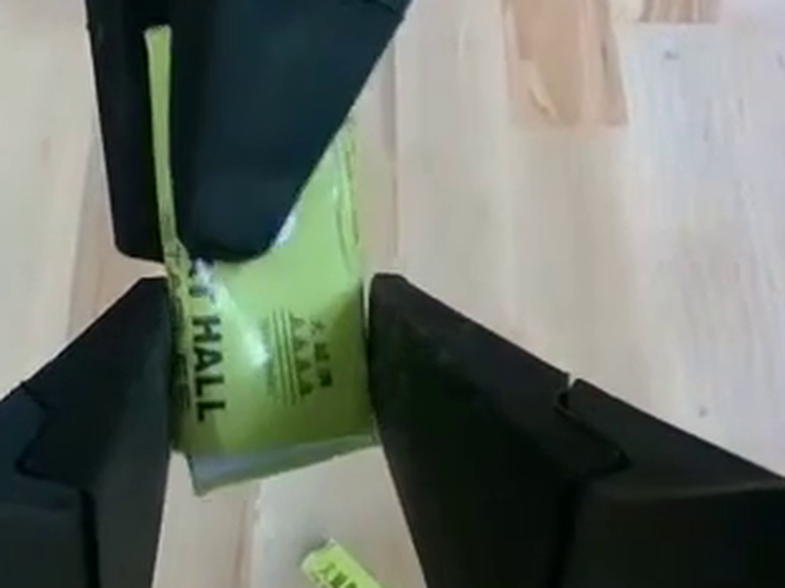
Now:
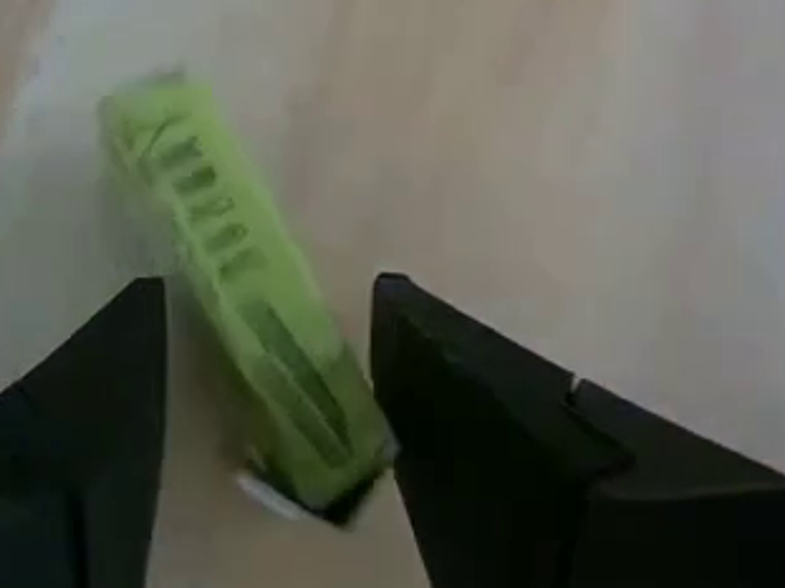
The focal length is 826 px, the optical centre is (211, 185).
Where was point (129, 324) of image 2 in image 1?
on the gripper
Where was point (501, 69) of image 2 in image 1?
hidden
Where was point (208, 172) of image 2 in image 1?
[349, 585]
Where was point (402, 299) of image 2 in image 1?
on the gripper
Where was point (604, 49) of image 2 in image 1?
hidden
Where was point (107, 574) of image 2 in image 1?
on the gripper
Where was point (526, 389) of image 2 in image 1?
on the gripper
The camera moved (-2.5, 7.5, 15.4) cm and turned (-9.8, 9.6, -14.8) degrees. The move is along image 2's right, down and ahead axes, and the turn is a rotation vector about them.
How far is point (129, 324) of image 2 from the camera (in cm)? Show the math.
Match in image 1: it moves with the camera, so can't triangulate
Depth by eye ~ 8.9 cm
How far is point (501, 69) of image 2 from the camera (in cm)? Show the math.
Match in image 1: hidden, so can't triangulate
Depth by eye ~ 13.7 cm
